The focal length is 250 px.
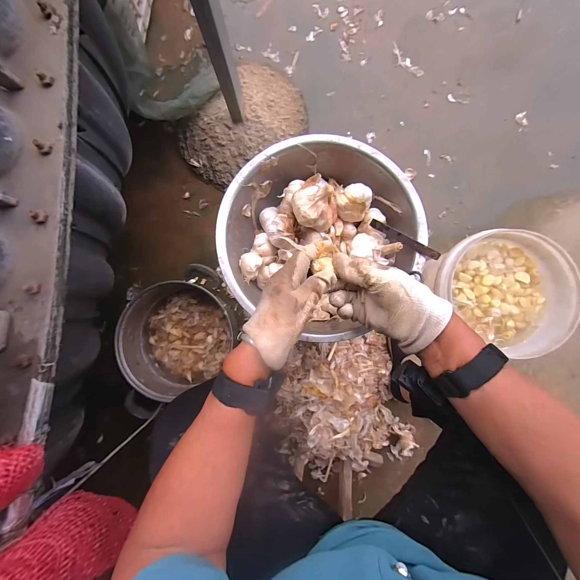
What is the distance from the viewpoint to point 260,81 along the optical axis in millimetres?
755

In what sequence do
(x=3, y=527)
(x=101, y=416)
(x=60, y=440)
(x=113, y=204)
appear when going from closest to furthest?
(x=3, y=527), (x=60, y=440), (x=113, y=204), (x=101, y=416)

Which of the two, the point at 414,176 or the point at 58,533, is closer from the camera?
the point at 58,533

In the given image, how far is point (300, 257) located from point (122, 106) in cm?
55.5

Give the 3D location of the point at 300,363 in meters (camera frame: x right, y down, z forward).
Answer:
(0.027, 0.187, 0.642)

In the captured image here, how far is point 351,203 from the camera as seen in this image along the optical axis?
0.396m

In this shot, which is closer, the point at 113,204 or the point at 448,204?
the point at 113,204

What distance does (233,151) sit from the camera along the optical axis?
74.7 cm

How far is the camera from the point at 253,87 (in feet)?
2.458

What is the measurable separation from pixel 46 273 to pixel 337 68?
3.040 feet

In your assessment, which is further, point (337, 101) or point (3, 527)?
point (337, 101)

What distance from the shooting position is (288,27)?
0.784 m

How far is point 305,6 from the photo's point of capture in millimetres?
784

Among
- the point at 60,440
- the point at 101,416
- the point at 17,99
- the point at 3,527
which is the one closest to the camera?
the point at 3,527

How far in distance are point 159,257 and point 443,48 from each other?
1.086 meters

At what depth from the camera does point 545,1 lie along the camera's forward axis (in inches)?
30.16

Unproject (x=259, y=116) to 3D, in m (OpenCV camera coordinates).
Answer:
(-0.090, -0.505, 0.739)

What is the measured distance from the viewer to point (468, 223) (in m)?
0.765

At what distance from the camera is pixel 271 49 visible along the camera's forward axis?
790 mm

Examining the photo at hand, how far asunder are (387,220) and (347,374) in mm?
364

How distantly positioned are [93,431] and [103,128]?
2.510 ft

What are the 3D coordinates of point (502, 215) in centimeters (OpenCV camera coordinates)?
(65.3, -23.0, 78.0)

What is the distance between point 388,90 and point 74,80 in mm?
815
